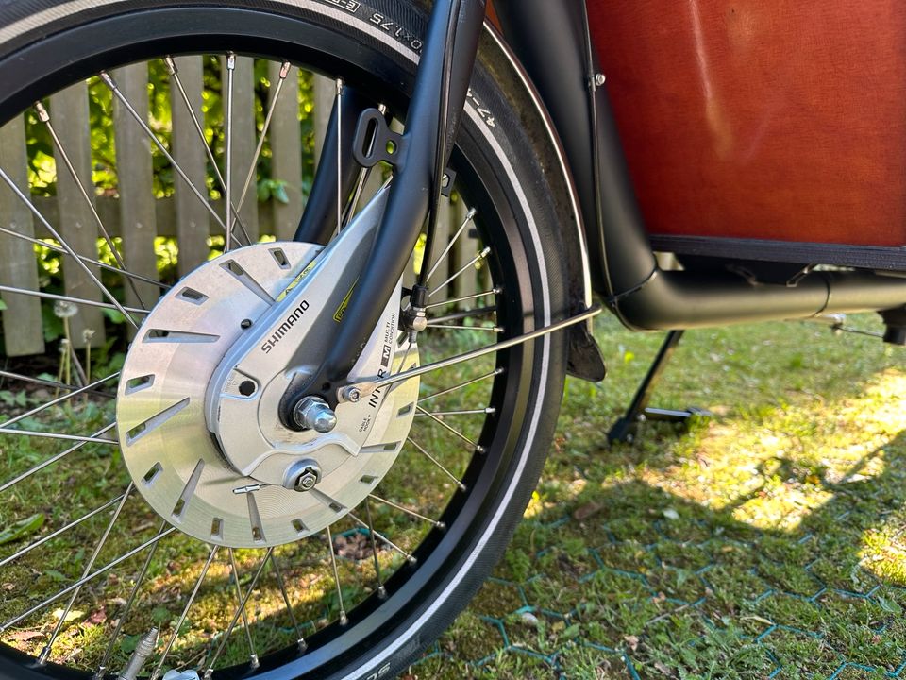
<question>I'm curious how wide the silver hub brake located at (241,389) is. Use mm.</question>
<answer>about 185 millimetres</answer>
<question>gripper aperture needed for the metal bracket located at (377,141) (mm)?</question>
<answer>about 29 millimetres</answer>
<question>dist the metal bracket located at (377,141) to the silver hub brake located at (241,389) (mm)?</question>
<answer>about 178 millimetres</answer>
